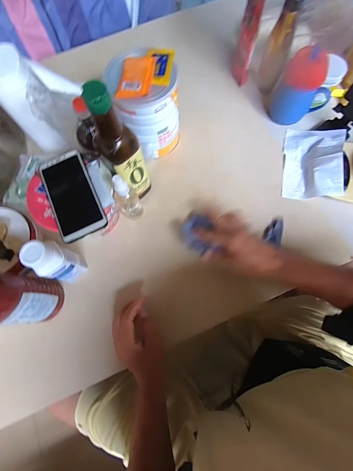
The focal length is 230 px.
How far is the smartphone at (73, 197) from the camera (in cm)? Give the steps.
Edges: (55, 158), (86, 236)
True size across the line of sight ≈ 14.0 cm
Apparent size = √((86 − 55)² + (236 − 158)²) = 84 px
Depth = focal length × true size ÷ apparent size = 230 × 14.0 ÷ 84 = 38.3 cm
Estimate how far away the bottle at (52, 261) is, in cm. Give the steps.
Edges: (22, 245), (78, 277)
True size across the line of sight ≈ 11.1 cm
Apparent size = √((78 − 22)² + (277 − 245)²) = 64 px
Depth = focal length × true size ÷ apparent size = 230 × 11.1 ÷ 64 = 39.9 cm
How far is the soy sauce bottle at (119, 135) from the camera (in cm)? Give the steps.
Edges: (82, 86), (147, 193)
True size across the line of sight ≈ 21.1 cm
Apparent size = √((147 − 82)² + (193 − 86)²) = 125 px
Depth = focal length × true size ÷ apparent size = 230 × 21.1 ÷ 125 = 38.8 cm
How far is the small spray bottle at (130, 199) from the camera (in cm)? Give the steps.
Edges: (115, 174), (135, 218)
True size across the line of sight ≈ 9.1 cm
Apparent size = √((135 − 115)² + (218 − 174)²) = 48 px
Depth = focal length × true size ÷ apparent size = 230 × 9.1 ÷ 48 = 43.6 cm
